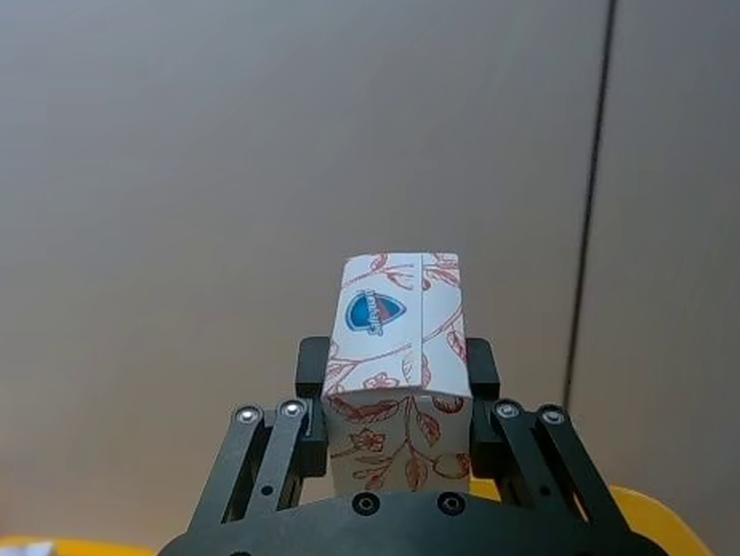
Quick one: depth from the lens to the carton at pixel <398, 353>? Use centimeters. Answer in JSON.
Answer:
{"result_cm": 16}
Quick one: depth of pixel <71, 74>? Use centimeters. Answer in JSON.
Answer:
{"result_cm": 40}
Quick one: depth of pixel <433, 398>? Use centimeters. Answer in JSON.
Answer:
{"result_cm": 15}
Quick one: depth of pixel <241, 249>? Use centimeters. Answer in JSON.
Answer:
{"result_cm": 41}
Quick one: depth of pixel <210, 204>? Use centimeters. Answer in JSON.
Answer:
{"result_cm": 41}
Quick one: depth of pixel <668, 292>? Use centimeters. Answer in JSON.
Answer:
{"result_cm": 40}
